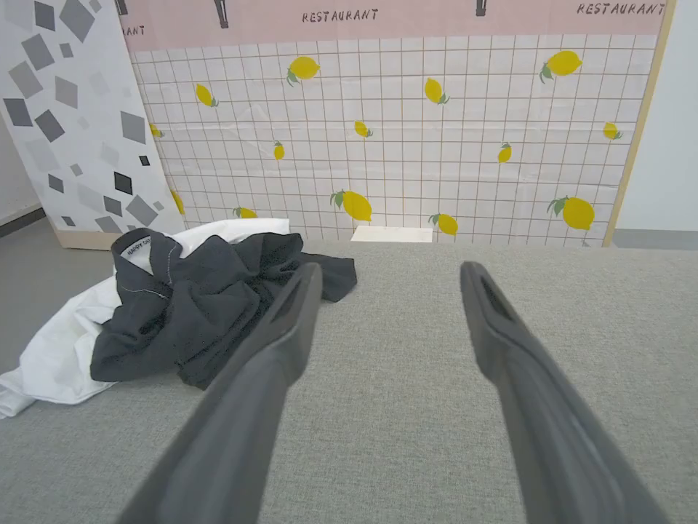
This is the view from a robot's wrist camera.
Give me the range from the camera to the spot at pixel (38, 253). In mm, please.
Approximately 1365 millimetres
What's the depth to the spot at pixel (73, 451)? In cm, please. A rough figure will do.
Approximately 27 centimetres
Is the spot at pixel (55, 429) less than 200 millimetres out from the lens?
No
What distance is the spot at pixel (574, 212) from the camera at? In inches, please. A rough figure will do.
Approximately 34 inches
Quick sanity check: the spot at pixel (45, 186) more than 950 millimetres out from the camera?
Yes
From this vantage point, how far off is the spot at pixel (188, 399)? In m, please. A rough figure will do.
Approximately 0.29 metres
